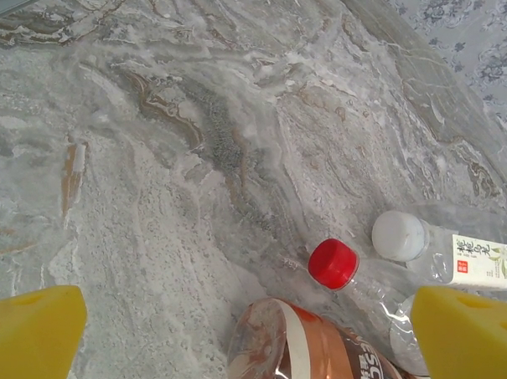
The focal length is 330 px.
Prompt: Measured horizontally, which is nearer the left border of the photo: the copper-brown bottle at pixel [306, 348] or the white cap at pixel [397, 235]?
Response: The copper-brown bottle

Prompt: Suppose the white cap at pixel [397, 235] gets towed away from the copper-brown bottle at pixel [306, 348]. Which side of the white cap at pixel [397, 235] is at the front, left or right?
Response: Right

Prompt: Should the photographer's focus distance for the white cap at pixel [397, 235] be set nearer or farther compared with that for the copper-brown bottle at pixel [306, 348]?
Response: Farther

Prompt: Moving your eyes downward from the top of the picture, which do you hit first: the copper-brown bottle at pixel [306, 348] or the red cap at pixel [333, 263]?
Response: The red cap

